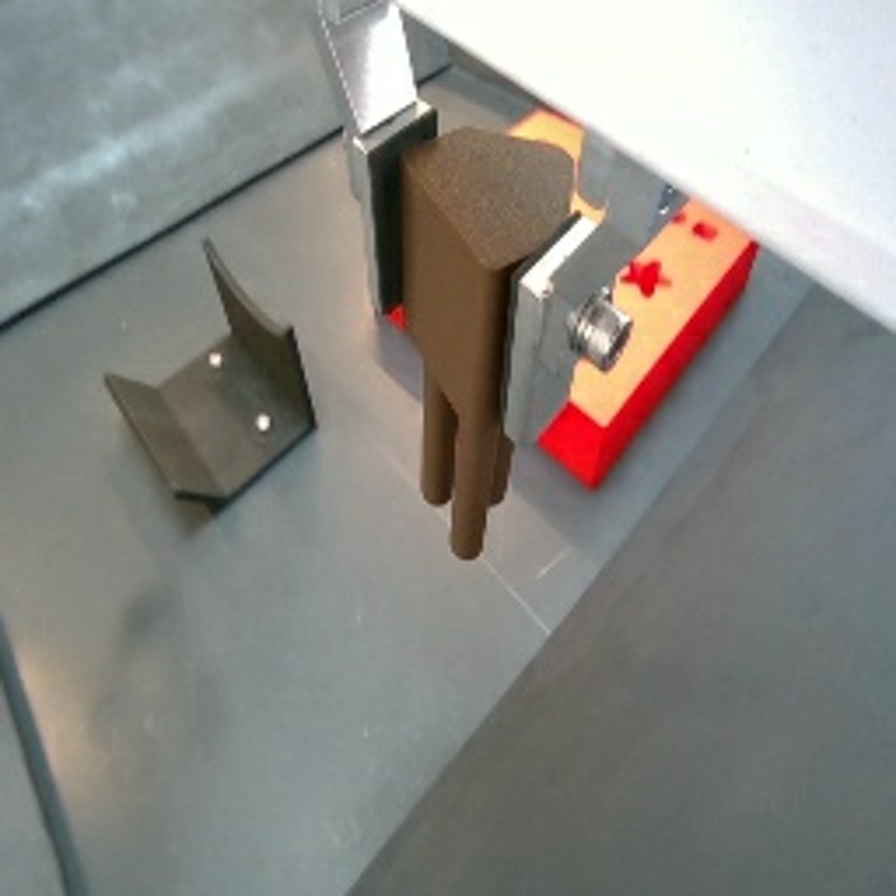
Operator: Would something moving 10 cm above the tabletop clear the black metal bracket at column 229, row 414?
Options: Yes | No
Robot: Yes
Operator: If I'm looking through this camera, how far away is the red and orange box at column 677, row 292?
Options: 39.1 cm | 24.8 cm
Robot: 39.1 cm
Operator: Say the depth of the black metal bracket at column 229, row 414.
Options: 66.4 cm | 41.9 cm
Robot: 41.9 cm
